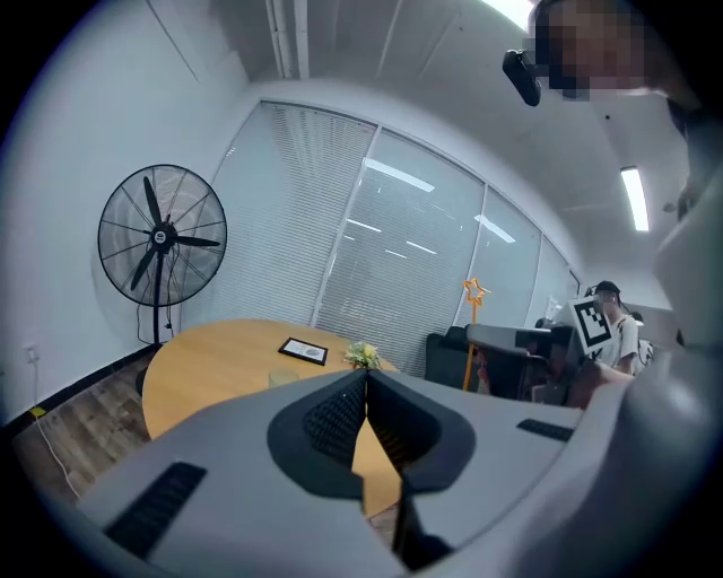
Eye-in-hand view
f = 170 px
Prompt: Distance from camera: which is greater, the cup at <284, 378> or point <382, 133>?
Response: point <382, 133>

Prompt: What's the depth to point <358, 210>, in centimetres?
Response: 113.9 centimetres

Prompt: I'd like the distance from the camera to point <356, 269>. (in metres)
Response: 1.170 metres

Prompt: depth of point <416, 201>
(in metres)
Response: 1.191 metres

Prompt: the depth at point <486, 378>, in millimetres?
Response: 187 millimetres

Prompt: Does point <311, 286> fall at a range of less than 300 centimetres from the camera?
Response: yes

